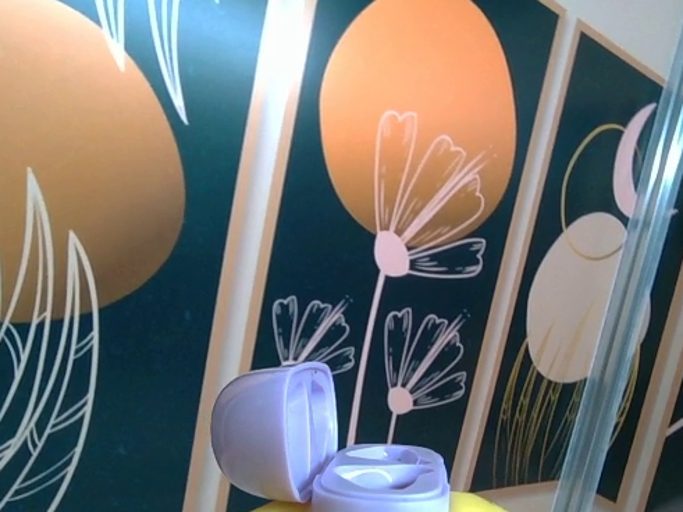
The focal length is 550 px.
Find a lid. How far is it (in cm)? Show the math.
Location: (276, 426)
Edges: (274, 369), (274, 500)
Size in the image = 500 - 369 = 131 px
Physical size ~ 2.0 cm
Depth = focal length * physical size / size in the image = 550 * 2.0 / 131 = 8.4 cm
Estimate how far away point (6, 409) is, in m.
0.414
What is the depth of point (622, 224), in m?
0.811
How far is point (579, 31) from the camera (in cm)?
66.6
